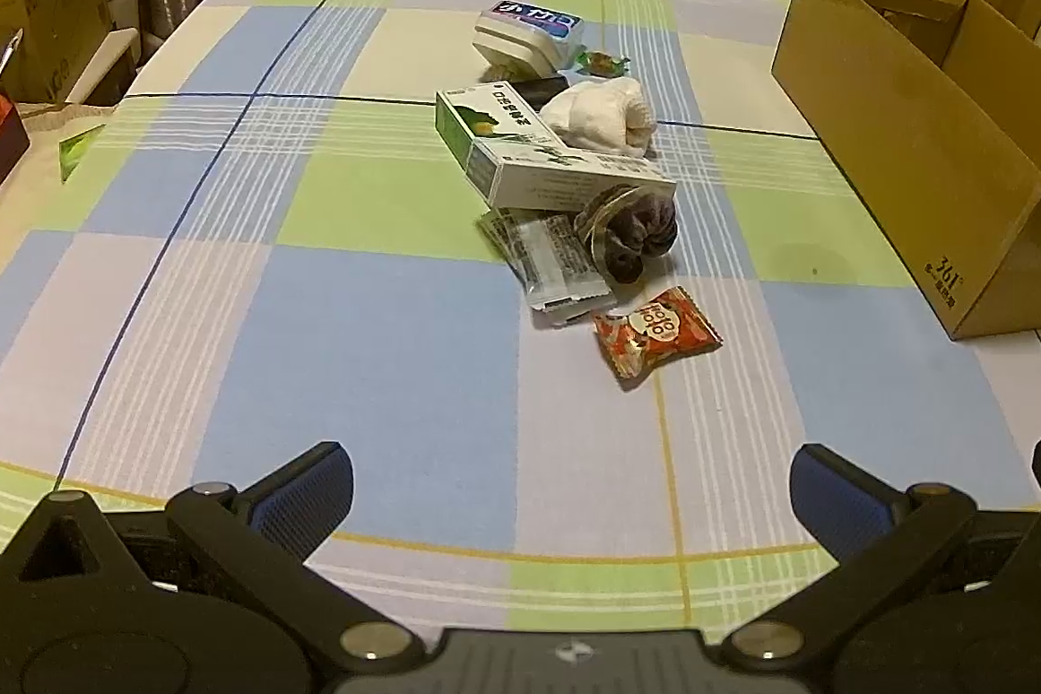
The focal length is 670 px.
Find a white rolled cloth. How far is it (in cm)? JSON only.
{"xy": [604, 117], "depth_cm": 42.3}
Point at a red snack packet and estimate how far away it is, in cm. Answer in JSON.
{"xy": [655, 333], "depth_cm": 33.5}
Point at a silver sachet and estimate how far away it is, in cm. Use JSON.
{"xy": [556, 270], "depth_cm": 34.9}
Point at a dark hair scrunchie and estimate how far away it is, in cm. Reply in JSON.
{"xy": [631, 230], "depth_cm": 35.0}
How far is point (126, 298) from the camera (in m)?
0.319
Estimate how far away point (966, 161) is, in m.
0.354
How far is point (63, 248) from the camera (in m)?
0.335
